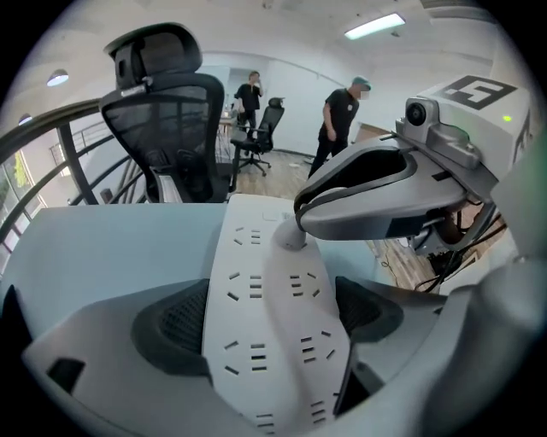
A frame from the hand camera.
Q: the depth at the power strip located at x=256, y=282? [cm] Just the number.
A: 8.6
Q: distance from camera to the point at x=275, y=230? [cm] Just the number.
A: 11.6
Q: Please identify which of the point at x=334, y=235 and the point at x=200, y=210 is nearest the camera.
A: point at x=334, y=235
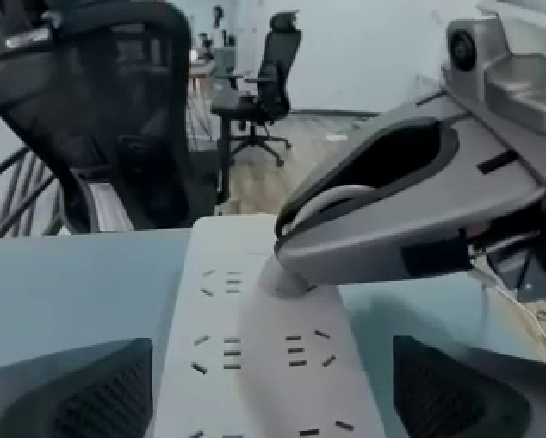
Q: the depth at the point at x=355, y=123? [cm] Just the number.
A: 311.2
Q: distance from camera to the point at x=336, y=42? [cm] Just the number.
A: 284.3
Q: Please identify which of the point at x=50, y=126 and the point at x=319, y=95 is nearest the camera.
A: point at x=50, y=126
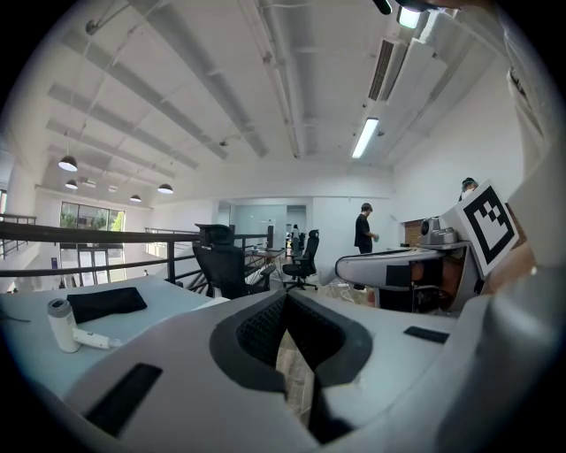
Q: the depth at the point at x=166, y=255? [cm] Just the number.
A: 95.1
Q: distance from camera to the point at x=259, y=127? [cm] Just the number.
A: 292.3
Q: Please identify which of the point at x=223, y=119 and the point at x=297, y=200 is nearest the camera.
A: point at x=223, y=119
